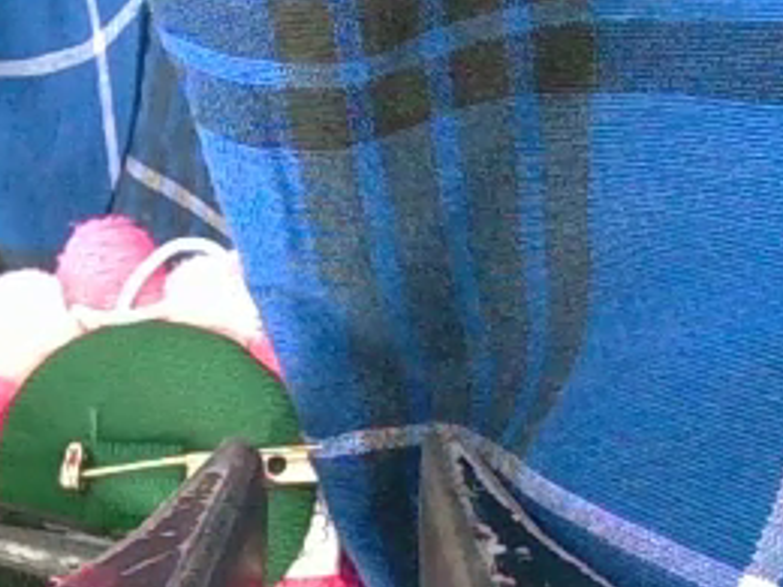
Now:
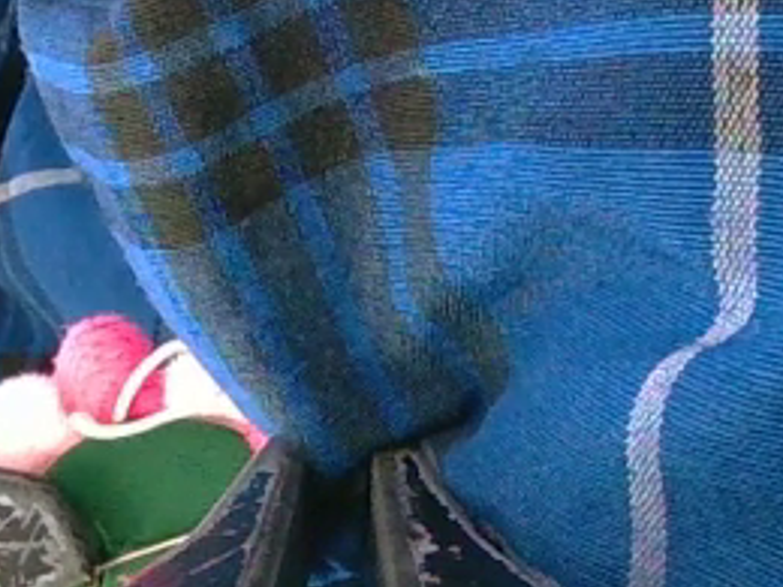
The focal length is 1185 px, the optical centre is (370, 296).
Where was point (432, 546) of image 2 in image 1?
on the gripper
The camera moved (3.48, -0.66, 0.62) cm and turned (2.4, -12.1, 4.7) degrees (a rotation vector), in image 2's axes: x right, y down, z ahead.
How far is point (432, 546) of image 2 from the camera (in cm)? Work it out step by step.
Match in image 1: it moves with the camera, so can't triangulate
Depth by eye: about 10.6 cm
